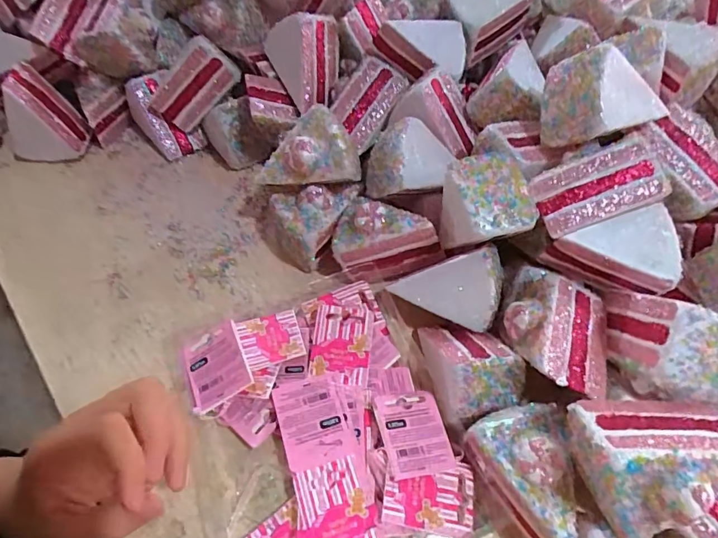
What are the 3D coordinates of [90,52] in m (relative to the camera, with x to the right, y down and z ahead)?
(-0.267, -0.216, 0.441)

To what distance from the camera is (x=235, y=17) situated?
0.442m

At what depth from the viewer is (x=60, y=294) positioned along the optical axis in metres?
0.380

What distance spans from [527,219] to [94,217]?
0.401 metres

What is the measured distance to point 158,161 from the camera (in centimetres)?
48.6

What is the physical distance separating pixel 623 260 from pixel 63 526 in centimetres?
37.9

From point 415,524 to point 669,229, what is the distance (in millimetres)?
264

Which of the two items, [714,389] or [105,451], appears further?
[714,389]

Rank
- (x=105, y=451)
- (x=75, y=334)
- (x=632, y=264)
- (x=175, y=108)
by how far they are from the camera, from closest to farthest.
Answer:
(x=105, y=451) → (x=632, y=264) → (x=75, y=334) → (x=175, y=108)

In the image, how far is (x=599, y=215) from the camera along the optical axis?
317mm

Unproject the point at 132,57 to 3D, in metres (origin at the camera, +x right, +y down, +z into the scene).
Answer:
(-0.230, -0.215, 0.449)

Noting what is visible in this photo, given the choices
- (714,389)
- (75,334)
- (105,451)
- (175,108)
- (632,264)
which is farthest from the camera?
(175,108)

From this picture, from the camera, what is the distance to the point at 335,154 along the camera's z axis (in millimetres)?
361

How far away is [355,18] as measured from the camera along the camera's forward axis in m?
0.430

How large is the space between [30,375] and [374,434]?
44.22 inches

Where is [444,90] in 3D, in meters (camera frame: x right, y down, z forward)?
(0.075, -0.157, 0.390)

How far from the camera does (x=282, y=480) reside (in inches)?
11.91

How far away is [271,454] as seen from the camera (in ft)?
1.024

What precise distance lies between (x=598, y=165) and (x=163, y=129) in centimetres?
42.4

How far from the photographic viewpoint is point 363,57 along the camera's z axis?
1.388ft

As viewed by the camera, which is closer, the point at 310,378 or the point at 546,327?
the point at 546,327

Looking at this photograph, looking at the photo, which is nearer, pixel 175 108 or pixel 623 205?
pixel 623 205

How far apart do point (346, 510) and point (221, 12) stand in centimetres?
46.4
